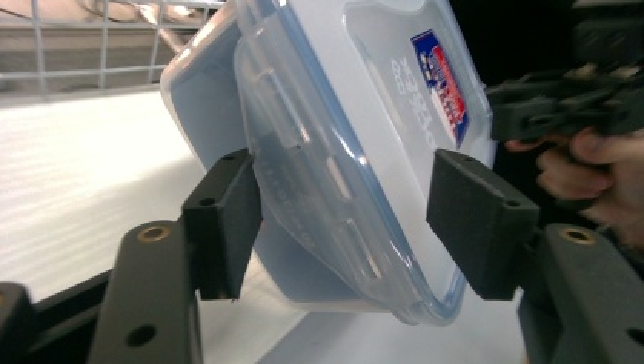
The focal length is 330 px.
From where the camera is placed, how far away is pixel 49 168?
1.082 feet

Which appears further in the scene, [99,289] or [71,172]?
[71,172]

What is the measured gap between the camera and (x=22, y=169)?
0.317 meters

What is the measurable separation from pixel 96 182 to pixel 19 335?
337mm

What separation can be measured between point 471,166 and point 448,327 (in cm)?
43.2

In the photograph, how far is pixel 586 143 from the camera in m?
0.231

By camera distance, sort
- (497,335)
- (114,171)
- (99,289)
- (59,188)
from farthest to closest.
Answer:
(497,335), (114,171), (59,188), (99,289)

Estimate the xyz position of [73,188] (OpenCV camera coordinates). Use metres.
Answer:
(-0.245, 0.006, 0.327)

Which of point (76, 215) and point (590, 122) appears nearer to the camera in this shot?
point (590, 122)

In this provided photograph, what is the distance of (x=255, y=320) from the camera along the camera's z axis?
321 millimetres

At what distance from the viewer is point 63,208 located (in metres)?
0.311

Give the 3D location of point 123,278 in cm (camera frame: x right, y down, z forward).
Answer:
(-3.7, 1.8, 6.1)

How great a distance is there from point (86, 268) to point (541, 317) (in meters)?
0.332

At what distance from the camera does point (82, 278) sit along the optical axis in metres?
0.277

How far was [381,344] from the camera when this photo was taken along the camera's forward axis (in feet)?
1.266

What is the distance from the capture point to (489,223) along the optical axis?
0.258ft

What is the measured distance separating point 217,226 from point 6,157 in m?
0.369

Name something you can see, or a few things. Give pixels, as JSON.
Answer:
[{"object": "container", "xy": [343, 114]}]
